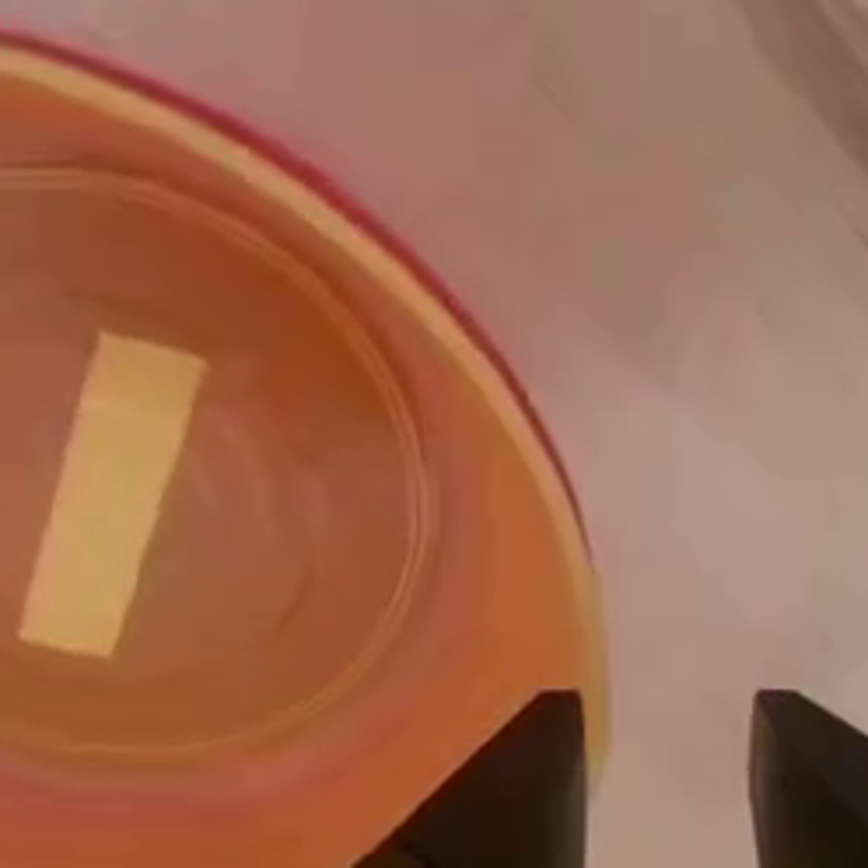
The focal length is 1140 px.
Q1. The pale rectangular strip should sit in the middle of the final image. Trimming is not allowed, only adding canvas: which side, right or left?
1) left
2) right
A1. 1

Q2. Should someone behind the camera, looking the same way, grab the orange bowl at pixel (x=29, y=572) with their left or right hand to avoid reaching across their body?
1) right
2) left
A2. 2

